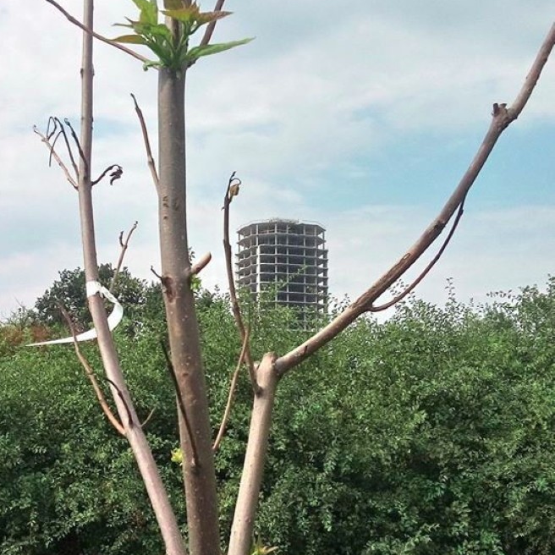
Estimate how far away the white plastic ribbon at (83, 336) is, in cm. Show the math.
Endpoints: (98, 281), (33, 347)
Actual span ≈ 15.4 cm
Span in the image = √((98 − 33)² + (347 − 281)²) = 93 px
Focal length ≈ 880 px
Depth = focal length × actual span / span in the image = 880 × 15.4 / 93 = 145.7 cm
